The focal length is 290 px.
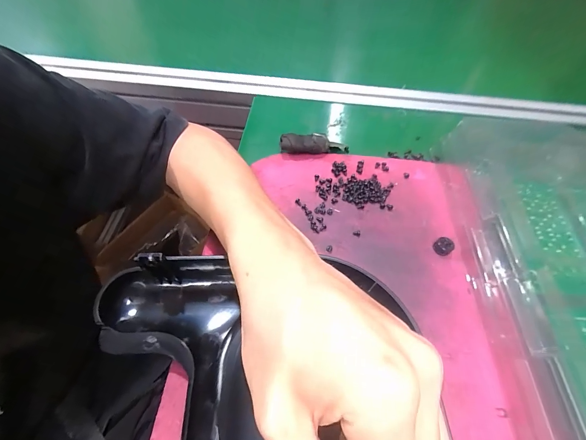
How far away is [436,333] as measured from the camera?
0.706 ft

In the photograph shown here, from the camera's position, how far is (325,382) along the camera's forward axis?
0.10m

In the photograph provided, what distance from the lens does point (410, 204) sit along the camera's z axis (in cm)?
27.7

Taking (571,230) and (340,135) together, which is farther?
(340,135)

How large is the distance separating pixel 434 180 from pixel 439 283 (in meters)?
0.11

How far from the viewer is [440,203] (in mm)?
278

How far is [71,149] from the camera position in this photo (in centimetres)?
21.8

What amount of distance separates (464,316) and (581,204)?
0.15 m

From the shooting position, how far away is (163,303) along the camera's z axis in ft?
0.69

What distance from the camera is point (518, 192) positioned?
254 millimetres

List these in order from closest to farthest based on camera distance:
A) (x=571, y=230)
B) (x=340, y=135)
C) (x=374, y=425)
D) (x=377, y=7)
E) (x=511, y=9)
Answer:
(x=374, y=425) → (x=571, y=230) → (x=340, y=135) → (x=377, y=7) → (x=511, y=9)

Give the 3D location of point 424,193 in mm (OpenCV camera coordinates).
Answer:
(130, -26, 284)

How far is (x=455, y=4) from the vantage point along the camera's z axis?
707mm

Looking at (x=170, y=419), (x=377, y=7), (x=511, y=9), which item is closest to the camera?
(x=170, y=419)

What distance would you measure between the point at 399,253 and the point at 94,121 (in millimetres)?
272

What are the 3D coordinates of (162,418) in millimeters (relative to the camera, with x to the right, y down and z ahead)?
(-82, 126, 182)

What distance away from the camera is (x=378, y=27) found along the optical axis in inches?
26.38

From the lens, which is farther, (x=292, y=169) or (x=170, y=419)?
(x=292, y=169)

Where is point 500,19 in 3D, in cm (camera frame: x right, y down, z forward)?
(59.0, -57.0, 82.0)

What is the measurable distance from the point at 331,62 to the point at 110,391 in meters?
0.78

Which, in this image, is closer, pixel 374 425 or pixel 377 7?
pixel 374 425

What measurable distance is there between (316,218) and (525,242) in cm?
16.7
